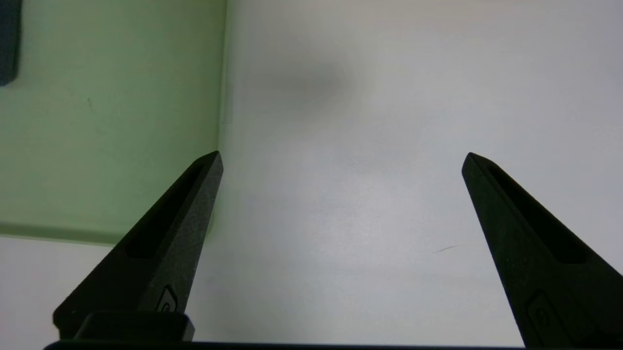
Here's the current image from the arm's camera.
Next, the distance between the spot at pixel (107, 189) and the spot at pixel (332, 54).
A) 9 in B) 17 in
A
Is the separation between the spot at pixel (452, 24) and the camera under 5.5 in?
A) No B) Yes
A
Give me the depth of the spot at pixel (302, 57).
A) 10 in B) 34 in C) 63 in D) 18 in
A
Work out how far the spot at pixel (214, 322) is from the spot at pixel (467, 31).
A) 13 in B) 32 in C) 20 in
A
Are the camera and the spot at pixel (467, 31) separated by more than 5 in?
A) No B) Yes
B
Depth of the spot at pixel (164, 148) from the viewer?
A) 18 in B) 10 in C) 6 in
B
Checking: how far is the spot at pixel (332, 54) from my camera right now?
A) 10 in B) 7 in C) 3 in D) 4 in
A
